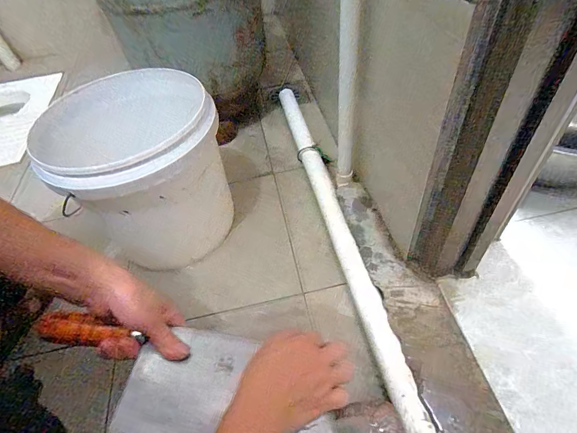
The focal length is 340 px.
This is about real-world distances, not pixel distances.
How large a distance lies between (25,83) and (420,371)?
1.485 metres

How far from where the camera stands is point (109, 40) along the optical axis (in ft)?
3.900

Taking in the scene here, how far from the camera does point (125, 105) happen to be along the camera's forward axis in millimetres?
565

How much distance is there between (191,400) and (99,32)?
4.270ft

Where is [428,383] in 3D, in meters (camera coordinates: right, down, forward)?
(0.168, 0.201, 0.408)

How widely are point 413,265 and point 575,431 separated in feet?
0.798

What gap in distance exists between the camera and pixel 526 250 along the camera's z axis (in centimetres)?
50.5

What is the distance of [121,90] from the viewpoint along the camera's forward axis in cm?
56.7

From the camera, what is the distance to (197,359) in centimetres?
36.7

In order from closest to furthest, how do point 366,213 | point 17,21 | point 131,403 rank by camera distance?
point 131,403 < point 366,213 < point 17,21

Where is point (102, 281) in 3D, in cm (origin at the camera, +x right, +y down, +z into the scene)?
(-19.0, 6.7, 34.8)

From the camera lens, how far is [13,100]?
119.5 cm

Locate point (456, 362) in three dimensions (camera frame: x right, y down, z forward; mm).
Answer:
(207, 180, 418)

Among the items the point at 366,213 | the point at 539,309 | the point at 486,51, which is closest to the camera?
the point at 486,51

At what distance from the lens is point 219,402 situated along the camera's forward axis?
13.40 inches

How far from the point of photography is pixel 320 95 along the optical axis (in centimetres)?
99.6

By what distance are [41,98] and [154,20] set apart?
2.902 feet

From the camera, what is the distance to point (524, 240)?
20.34 inches

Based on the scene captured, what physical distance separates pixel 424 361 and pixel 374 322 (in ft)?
0.249

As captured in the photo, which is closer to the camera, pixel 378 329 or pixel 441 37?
pixel 441 37

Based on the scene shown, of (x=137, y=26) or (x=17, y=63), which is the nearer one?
(x=137, y=26)

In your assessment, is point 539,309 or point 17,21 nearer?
point 539,309

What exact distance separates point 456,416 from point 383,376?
0.281 feet
